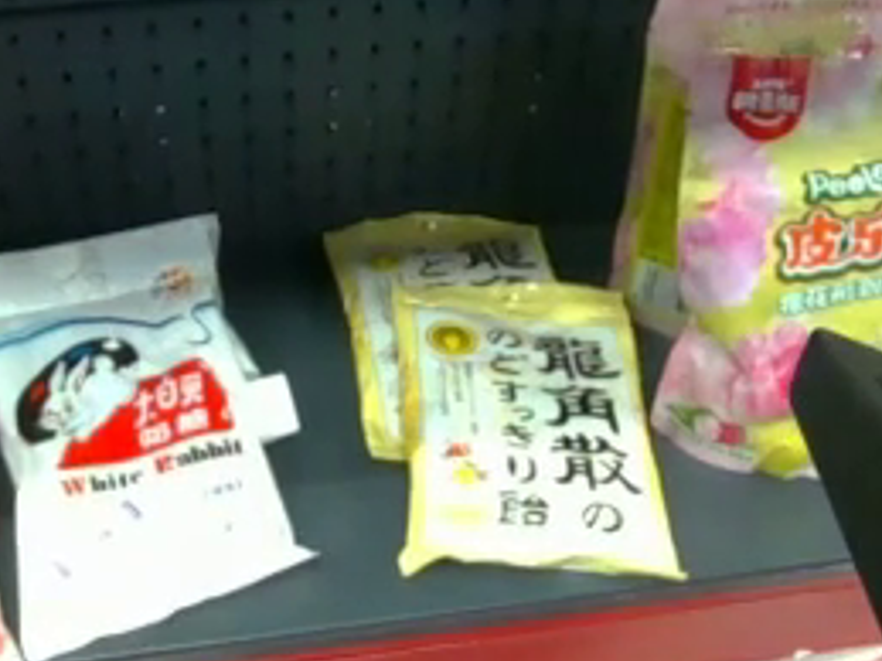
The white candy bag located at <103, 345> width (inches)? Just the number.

4.7

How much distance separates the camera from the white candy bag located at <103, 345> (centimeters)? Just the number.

55.9

